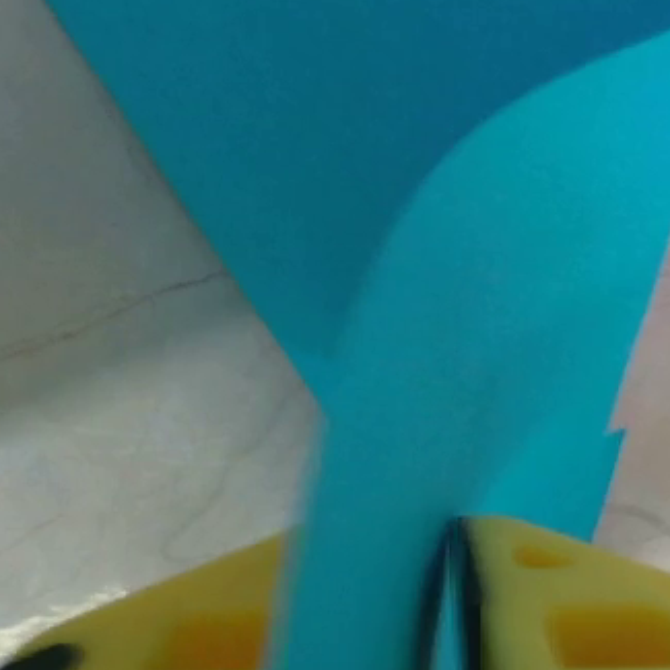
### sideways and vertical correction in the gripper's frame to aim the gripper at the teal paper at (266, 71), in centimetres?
To center the teal paper at (266, 71) on the tool axis, the gripper moves 1.5 centimetres to the left and 5.2 centimetres up.

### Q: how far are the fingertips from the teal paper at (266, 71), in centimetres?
The fingertips are 5.6 centimetres from the teal paper at (266, 71).

